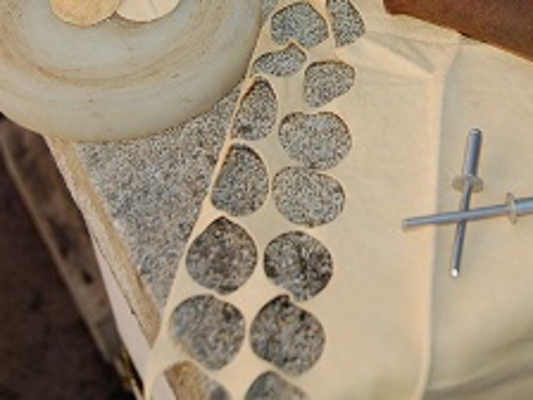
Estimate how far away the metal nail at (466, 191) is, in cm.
31.1
